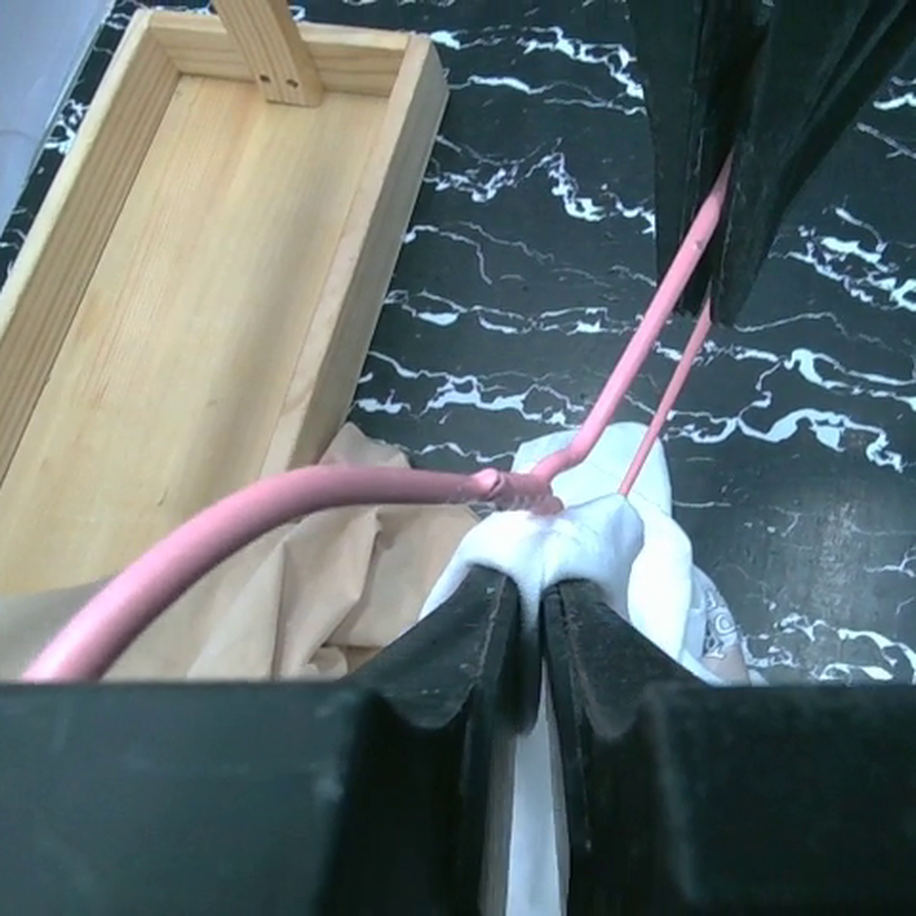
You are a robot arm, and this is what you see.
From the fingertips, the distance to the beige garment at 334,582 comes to 276 mm.
